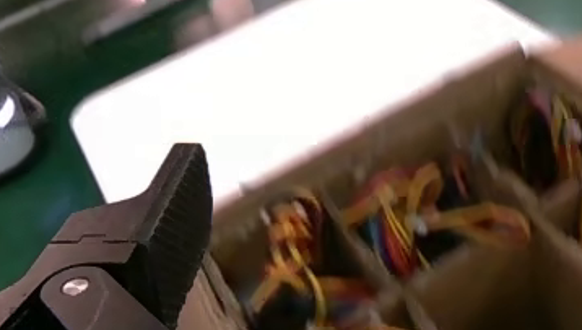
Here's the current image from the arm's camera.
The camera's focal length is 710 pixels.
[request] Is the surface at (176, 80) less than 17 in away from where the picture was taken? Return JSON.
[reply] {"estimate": false}
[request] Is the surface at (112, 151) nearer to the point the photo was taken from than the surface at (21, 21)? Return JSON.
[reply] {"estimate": true}
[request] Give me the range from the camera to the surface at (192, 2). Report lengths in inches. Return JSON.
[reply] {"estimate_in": 99.4}
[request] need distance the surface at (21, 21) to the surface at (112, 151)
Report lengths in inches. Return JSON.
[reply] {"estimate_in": 76.2}
